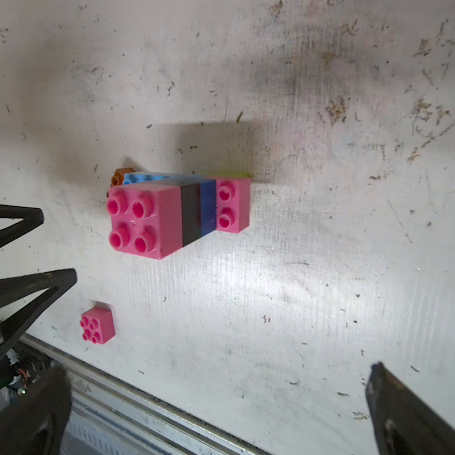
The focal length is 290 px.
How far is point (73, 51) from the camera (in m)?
0.280
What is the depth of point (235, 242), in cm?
24.7
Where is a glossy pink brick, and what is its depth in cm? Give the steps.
Position in the image: (232, 188)
Edges: (230, 231), (231, 178)
Size in the image = √((231 - 230)² + (231 - 178)²) = 53 px
True size ≈ 3.2 cm
Depth = focal length × true size / size in the image = 290 × 3.2 / 53 = 17.5 cm
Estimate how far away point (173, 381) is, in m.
0.316
